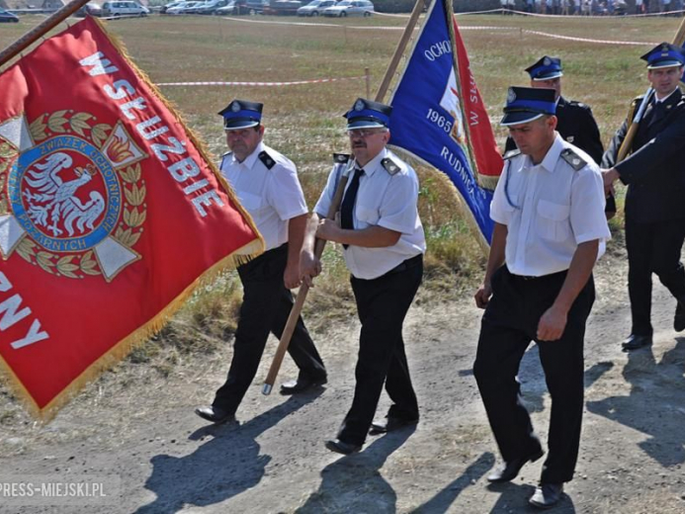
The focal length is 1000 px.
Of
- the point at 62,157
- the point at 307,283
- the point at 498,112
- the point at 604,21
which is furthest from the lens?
the point at 604,21

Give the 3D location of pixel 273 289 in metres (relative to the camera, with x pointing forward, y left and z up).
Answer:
(6.05, 0.42, -0.19)

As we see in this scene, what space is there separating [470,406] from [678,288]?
1.78 metres

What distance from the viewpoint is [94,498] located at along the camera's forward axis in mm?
5163

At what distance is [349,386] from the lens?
21.3ft

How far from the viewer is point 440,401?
6.21m

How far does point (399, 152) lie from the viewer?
636cm

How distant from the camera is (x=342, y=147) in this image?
1611cm

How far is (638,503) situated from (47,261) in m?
2.94

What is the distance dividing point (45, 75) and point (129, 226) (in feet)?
2.49

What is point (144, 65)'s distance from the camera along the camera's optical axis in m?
30.8

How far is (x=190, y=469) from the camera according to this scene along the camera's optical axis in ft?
17.9

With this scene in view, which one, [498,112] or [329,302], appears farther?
[498,112]

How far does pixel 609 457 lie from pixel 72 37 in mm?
3379

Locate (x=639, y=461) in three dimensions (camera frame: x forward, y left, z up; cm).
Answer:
(512, -153, -105)

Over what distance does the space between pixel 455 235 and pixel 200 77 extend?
19.6m

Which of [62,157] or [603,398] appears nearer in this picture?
[62,157]

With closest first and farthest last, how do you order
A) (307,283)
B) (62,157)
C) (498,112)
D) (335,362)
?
1. (62,157)
2. (307,283)
3. (335,362)
4. (498,112)

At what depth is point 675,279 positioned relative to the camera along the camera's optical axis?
6.70 metres

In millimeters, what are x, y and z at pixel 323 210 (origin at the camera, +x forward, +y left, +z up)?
(5575, 105, 263)

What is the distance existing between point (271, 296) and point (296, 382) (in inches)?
29.1

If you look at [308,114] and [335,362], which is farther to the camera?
[308,114]

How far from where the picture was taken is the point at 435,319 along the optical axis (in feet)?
25.0
